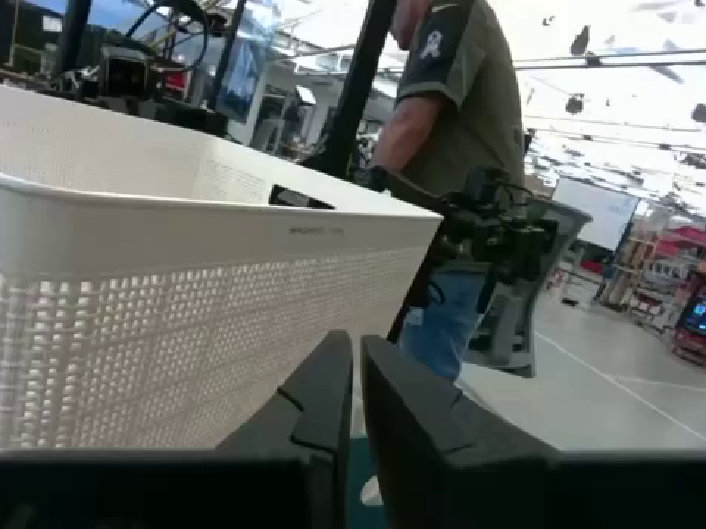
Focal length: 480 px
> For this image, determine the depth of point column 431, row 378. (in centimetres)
Roughly 8 cm
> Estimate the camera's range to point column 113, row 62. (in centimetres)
Roughly 47 cm
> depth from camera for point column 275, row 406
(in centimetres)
Roughly 7 cm
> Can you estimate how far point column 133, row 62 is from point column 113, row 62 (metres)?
Roughly 0.02 m
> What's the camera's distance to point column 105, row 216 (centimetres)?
Roughly 13 cm
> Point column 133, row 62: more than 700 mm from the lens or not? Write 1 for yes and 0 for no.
0
